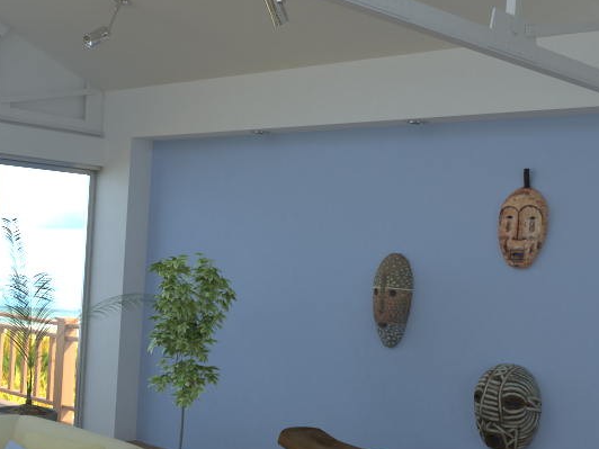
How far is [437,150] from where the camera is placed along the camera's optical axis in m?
5.60

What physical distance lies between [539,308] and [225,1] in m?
2.36

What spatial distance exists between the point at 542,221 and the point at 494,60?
33.1 inches

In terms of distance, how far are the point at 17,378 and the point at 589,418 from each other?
3.97 meters

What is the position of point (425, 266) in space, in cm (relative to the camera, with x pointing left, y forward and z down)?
(-69, 559, 23)

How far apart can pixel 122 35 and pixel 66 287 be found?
1953 millimetres

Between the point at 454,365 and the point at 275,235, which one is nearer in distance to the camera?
the point at 454,365

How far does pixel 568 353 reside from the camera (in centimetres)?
498

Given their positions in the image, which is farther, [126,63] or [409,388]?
[126,63]

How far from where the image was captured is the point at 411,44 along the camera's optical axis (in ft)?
17.8

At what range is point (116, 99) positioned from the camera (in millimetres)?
7268

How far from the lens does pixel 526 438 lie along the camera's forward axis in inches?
198

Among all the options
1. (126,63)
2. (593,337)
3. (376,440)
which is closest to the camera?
(593,337)

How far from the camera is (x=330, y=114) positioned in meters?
5.87

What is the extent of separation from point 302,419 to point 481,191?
181cm

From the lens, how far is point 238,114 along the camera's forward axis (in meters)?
6.40

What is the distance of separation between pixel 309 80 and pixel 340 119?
14.2 inches

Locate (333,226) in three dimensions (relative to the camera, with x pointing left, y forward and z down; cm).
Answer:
(-20, 606, 2)

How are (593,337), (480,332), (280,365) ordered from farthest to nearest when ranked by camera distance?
1. (280,365)
2. (480,332)
3. (593,337)

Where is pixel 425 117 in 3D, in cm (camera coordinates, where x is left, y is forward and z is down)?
(-66, 542, -56)

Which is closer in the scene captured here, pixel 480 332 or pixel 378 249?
pixel 480 332

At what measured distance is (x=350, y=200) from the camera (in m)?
5.98

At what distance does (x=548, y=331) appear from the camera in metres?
5.06
